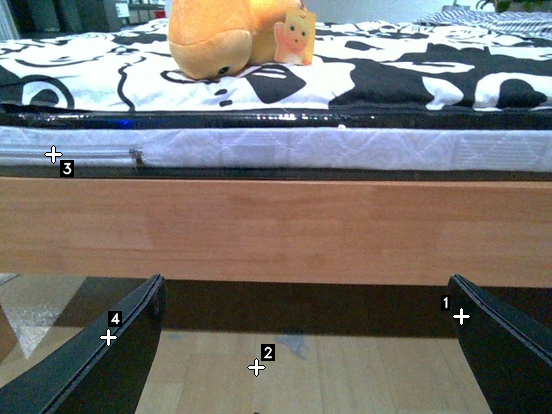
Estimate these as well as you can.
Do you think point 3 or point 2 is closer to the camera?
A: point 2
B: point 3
B

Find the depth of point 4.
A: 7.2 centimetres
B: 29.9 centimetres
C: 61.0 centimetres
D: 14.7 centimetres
A

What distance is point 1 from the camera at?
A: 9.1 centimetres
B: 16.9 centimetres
A

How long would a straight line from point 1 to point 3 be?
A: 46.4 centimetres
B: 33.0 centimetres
A

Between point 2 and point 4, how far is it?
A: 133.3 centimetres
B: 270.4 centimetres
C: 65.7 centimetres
C

